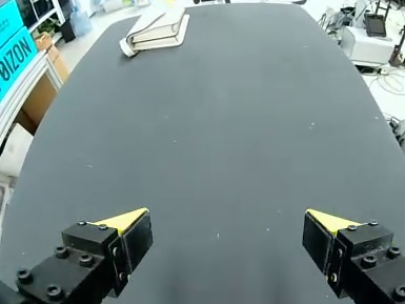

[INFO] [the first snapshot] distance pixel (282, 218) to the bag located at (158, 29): 49.7 cm.
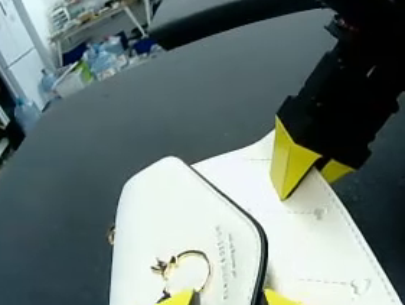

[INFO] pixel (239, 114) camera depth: 33.3 cm.
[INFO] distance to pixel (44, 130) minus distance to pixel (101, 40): -351.5 cm.
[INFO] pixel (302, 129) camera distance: 15.2 cm.
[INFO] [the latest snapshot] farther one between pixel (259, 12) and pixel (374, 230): Pixel (259, 12).
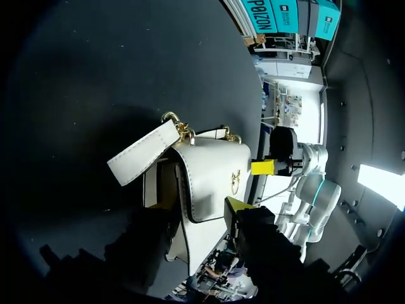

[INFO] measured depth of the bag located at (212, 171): 12.1 cm.
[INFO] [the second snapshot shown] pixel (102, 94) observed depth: 58.5 cm.
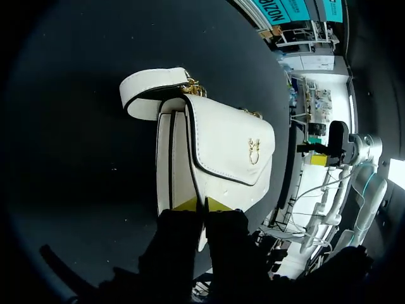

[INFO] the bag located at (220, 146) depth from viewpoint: 11.5 cm.
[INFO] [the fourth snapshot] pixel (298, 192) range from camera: 339.9 cm.
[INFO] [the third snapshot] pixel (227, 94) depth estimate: 25.4 cm.
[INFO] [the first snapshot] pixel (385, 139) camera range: 27.5 cm.
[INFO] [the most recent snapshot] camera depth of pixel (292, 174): 89.2 cm.
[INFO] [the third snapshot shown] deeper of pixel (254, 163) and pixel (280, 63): Pixel (280, 63).
